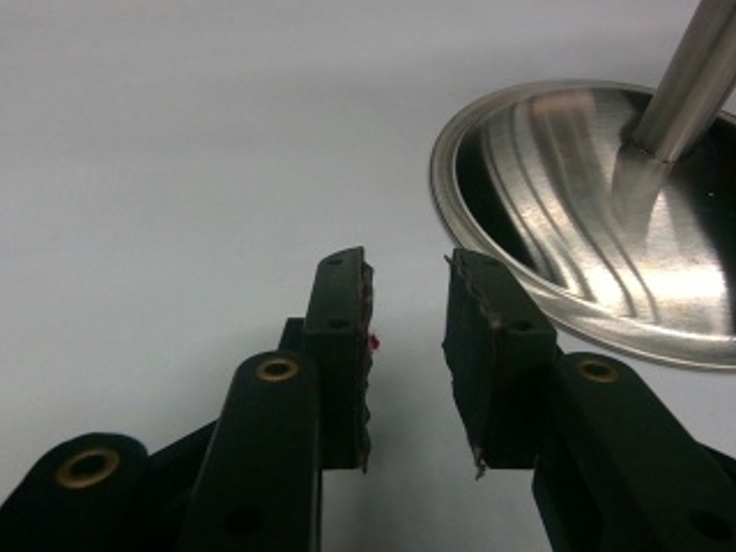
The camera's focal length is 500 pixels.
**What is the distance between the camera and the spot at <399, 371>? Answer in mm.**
~132 mm

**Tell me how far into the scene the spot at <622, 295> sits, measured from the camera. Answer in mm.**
~146 mm

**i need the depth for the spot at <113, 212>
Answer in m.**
~0.169 m

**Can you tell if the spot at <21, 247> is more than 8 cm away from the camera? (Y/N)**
Y

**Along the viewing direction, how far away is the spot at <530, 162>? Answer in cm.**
~18.3 cm

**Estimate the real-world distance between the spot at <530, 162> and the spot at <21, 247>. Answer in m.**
~0.175 m

